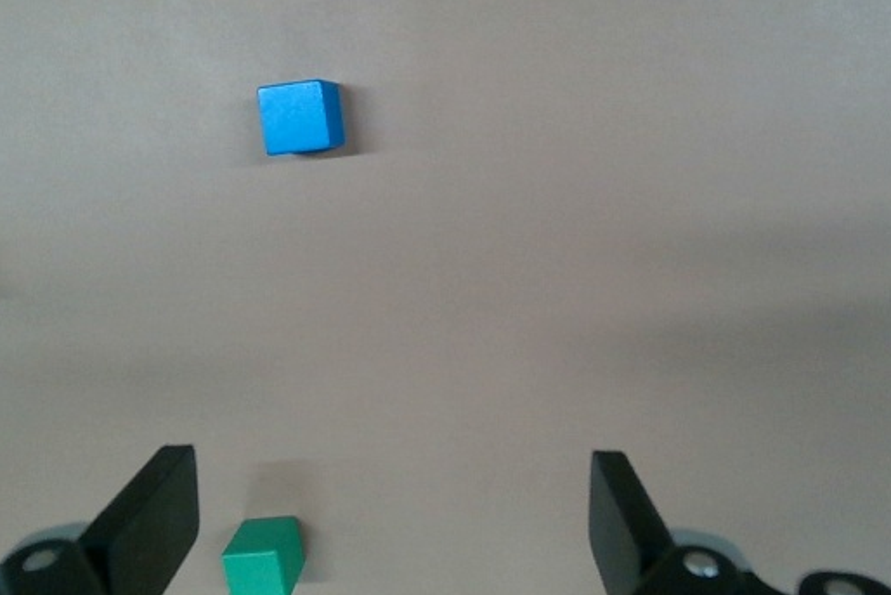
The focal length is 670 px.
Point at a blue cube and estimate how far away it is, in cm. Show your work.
Location: (300, 118)
Endpoints: (260, 123), (344, 112)
Size in the image = √((344 - 260)² + (123 - 112)²) = 85 px
Actual size ≈ 6.3 cm
Distance = focal length × actual size / size in the image = 670 × 6.3 / 85 = 49.7 cm
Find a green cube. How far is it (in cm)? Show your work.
Location: (262, 561)
Endpoints: (222, 562), (304, 562)
Size in the image = 304 - 222 = 82 px
Actual size ≈ 7.1 cm
Distance = focal length × actual size / size in the image = 670 × 7.1 / 82 = 58.0 cm
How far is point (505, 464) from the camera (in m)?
0.563
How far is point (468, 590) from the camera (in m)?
0.585
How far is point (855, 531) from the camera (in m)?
0.546
